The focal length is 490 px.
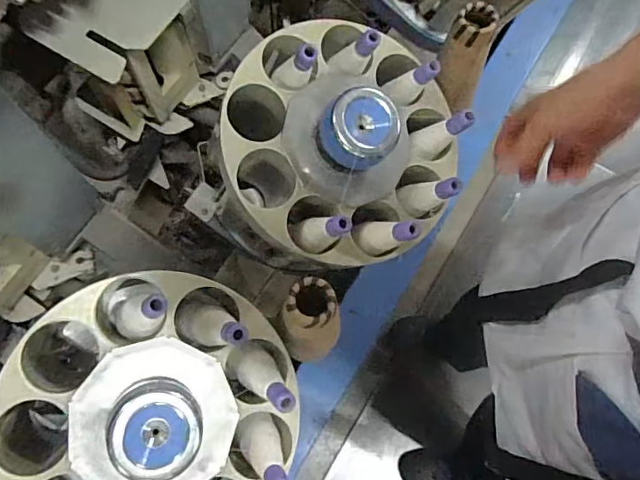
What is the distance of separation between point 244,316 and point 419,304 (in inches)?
33.81

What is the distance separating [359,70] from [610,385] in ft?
1.19

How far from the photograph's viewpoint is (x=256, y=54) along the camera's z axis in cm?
49.4

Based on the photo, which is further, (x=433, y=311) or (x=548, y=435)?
(x=433, y=311)

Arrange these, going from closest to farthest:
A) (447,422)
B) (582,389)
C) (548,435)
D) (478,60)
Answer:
1. (582,389)
2. (548,435)
3. (478,60)
4. (447,422)

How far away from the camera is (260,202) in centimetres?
62.7

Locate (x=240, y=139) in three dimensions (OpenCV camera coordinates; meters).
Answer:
(-0.078, -0.097, 0.472)

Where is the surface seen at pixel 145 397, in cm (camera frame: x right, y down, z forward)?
(-13.5, 12.1, 37.1)

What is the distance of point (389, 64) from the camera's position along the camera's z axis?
544 millimetres

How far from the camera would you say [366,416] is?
3.927 feet

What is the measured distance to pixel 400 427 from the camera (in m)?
1.19

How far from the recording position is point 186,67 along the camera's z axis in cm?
66.2

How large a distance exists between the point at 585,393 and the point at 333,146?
29.7 cm

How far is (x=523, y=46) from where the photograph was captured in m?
1.18

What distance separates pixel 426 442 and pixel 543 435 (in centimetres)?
76.3

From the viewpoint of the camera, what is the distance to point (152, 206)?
90.4 centimetres

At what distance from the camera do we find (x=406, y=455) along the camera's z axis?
3.810 feet

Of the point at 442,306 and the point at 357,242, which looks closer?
the point at 357,242

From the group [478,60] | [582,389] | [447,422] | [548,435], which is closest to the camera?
[582,389]

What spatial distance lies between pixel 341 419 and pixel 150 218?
67.2 cm

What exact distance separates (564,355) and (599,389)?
35 mm

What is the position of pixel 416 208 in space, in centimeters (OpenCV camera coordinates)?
(10.3, -3.4, 53.9)

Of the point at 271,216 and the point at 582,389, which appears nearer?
the point at 582,389
